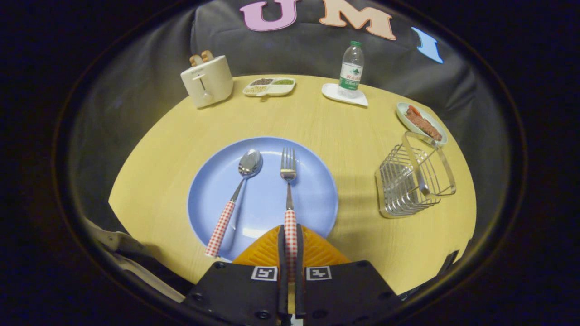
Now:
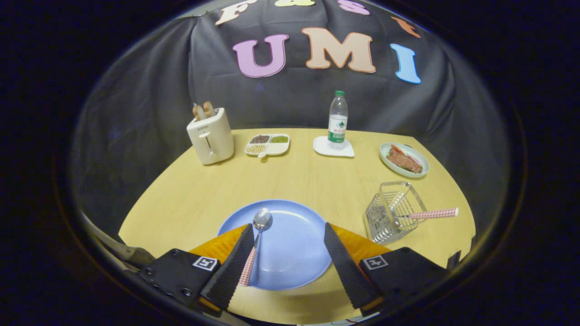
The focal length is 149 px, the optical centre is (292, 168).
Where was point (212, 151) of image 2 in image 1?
[206, 92]
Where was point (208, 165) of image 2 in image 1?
[202, 108]
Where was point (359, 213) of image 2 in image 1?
[371, 166]
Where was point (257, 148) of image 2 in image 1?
[257, 89]
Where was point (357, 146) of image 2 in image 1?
[372, 99]
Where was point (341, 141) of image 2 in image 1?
[354, 89]
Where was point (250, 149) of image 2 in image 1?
[249, 90]
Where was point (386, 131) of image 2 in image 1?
[404, 94]
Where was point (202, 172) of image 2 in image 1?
[195, 115]
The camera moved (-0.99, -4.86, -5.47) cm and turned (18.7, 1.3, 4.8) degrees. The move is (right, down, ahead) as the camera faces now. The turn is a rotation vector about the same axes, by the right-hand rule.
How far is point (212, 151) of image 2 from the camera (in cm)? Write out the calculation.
Match in image 1: (206, 92)
Lens distortion: too large to triangulate
Depth ≈ 44.5 cm
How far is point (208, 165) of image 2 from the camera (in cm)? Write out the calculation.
Match in image 1: (202, 108)
Lens distortion: too large to triangulate
Depth ≈ 46.9 cm
